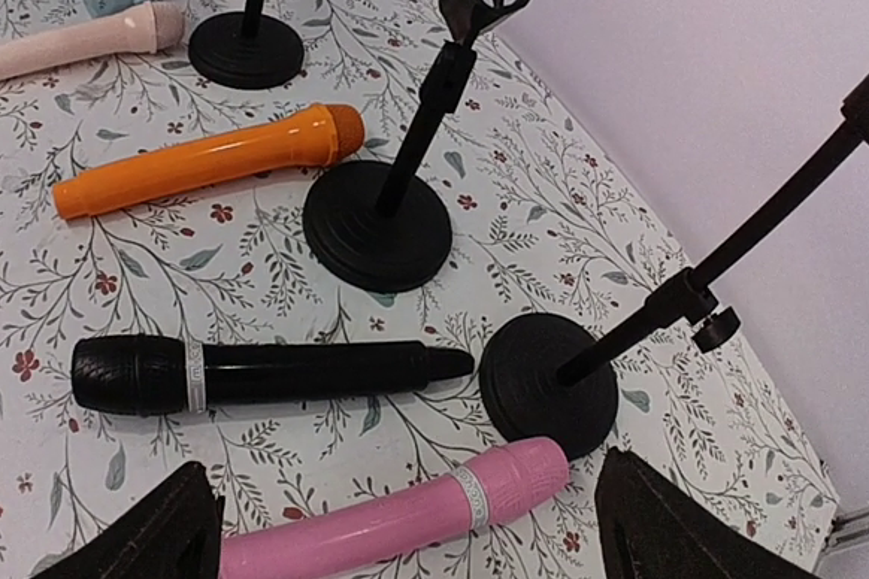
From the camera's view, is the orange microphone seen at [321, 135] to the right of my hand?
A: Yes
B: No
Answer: B
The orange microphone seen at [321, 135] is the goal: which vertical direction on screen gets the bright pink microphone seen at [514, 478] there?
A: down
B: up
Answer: B
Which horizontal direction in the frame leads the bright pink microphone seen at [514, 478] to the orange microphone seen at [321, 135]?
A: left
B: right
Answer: A
